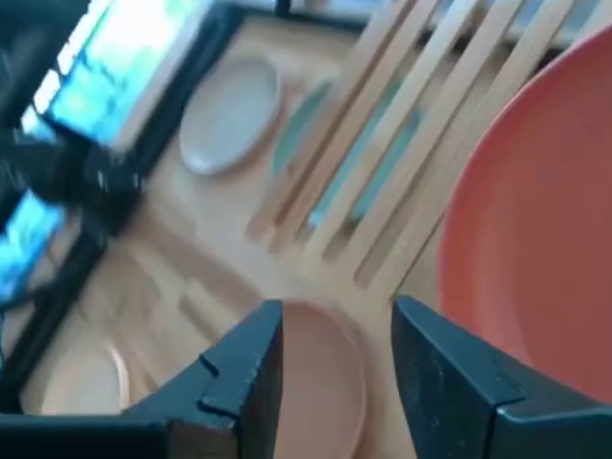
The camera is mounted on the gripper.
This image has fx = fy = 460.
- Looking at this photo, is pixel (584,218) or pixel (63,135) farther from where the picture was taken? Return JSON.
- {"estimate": "pixel (63,135)"}
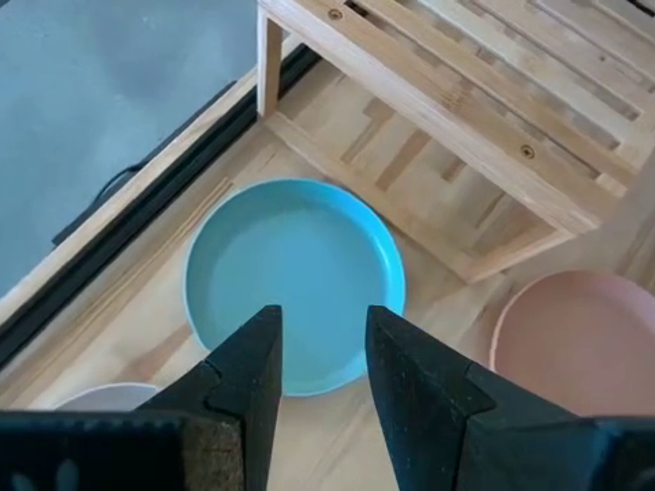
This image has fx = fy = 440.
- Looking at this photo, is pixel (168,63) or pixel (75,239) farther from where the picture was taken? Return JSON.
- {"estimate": "pixel (168,63)"}
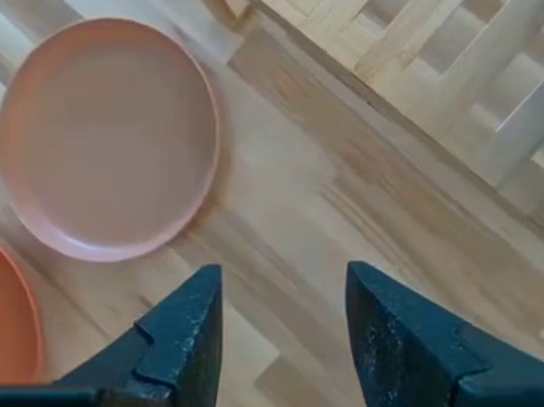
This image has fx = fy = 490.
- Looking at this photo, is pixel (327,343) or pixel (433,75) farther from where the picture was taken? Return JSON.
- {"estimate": "pixel (327,343)"}
